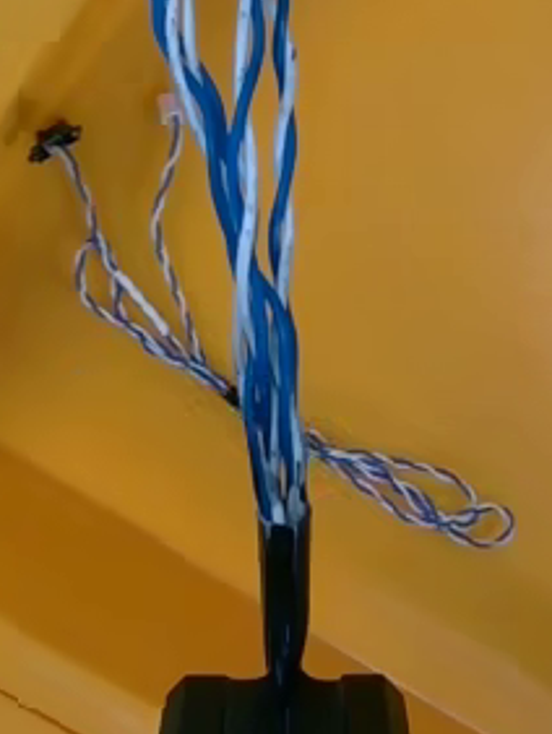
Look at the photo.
> Guess how far pixel (196, 381) is from the lens. Use millimeters. No need to be exact.
290 mm.
> Depth estimate for pixel (79, 256), please. Use millimeters. No need to be exact.
About 272 mm from the camera.
> camera to pixel (29, 214) distance pls
Use millimeters. No need to be exact.
Maybe 271 mm.
> Give the depth of pixel (318, 357) relative to the camera. Use millimeters. No need to be exact.
Around 291 mm.
> How far from the camera would you say pixel (537, 404) is? Use millimeters. No need to be exact.
301 mm, roughly.
> Please tell me the depth of pixel (32, 290) as seen from the camera. Use millimeters. No need to be exact.
278 mm from the camera.
> does the camera sit more than 600 mm from pixel (329, 214)
Yes or no?
no
